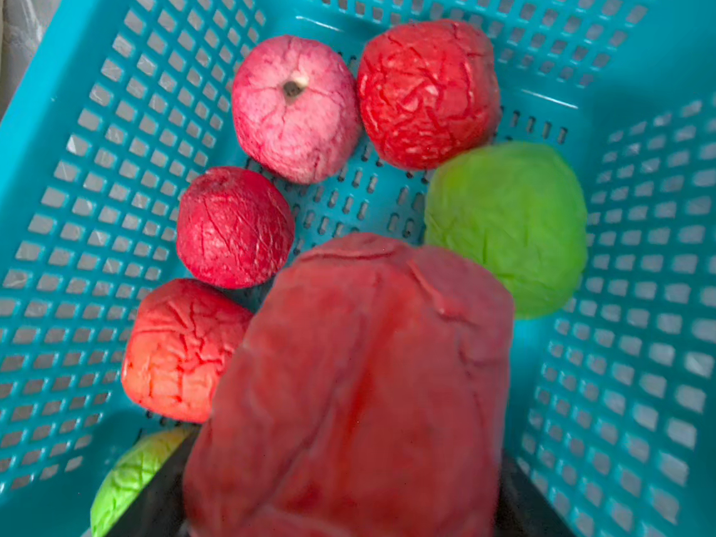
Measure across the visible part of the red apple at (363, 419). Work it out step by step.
Actual span ≈ 5.3 cm
Edge pixels: (212, 405), (503, 433)
Span in pixels = √((503 - 212)² + (433 - 405)²) = 292 px
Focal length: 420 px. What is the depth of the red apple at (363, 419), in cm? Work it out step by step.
Depth = focal length × actual span / span in pixels = 420 × 5.3 / 292 = 7.6 cm
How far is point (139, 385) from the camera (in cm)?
17.9
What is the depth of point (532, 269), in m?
0.162
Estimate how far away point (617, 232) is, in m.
0.190
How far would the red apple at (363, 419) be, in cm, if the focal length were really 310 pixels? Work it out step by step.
Depth = focal length × actual span / span in pixels = 310 × 5.3 / 292 = 5.6 cm
